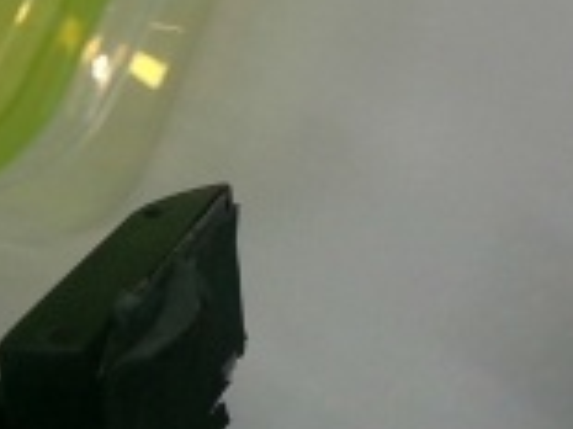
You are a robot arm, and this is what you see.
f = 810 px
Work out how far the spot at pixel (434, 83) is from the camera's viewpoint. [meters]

0.161

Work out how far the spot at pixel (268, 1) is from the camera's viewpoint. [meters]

0.179

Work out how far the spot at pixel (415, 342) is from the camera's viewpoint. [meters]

0.143

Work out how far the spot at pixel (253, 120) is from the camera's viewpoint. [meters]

0.169

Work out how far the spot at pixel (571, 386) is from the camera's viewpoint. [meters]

0.133

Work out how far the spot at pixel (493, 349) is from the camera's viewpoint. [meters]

0.139

